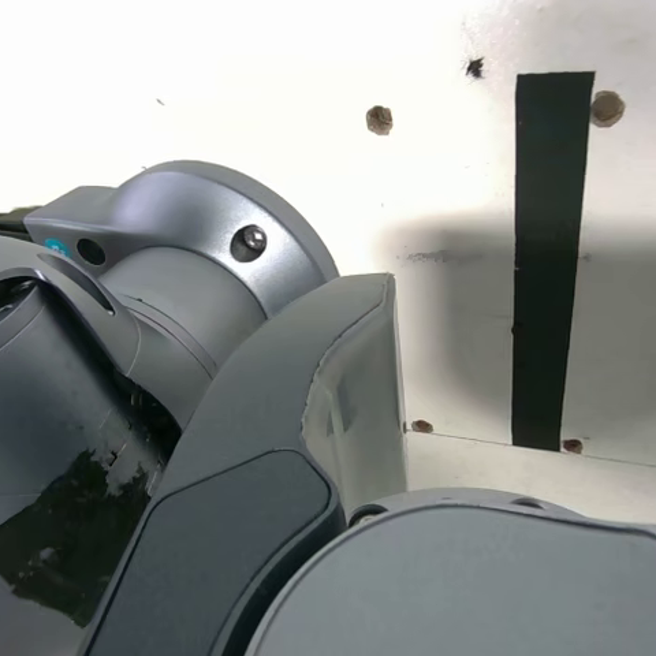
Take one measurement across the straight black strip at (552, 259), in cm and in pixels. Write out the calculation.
Actual size ≈ 2.0 cm
Edge pixels: (515, 256), (576, 262)
Size in pixels = √((576 − 515)² + (262 − 256)²) = 61 px
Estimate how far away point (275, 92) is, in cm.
16.6
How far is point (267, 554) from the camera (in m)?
0.063
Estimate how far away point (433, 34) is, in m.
0.144
